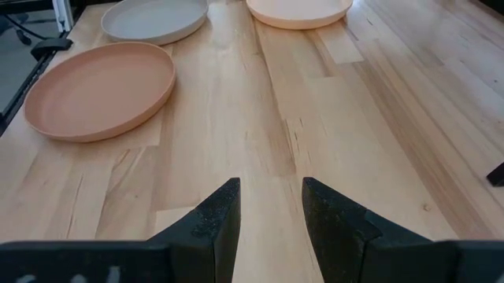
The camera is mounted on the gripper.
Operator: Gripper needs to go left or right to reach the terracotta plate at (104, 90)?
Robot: left
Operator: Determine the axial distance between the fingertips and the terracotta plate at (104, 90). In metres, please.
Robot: 0.245
